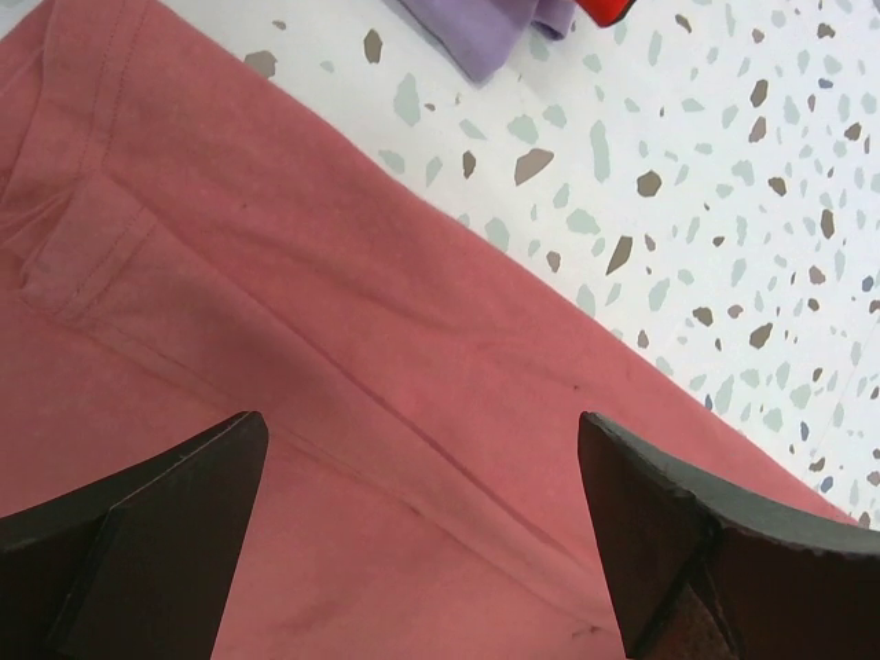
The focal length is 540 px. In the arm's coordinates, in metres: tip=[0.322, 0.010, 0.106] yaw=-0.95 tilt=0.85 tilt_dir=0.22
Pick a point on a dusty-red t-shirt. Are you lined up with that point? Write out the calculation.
Dusty-red t-shirt: at (209, 260)
Where the gripper would land if it went straight down: (336, 374)
Error right in the image ≈ -0.050 m
Error up in the image ≈ 0.048 m
Image right, in the arm's axes = (cos(yaw), sin(yaw)) = (cos(-0.95), sin(-0.95)) = (0.582, -0.813)
Image up, in the arm's axes = (-sin(yaw), cos(yaw)) = (0.813, 0.582)
Move = error right × image right + error up × image up = -0.050 × (0.582, -0.813) + 0.048 × (0.813, 0.582) = (0.010, 0.069) m
New position = tip + move = (0.322, 0.010) + (0.010, 0.069) = (0.332, 0.079) m
Length of the move = √(0.010² + 0.069²) = 0.070 m
Lined up (within 0.02 m)? 0.070 ≥ 0.02, so no
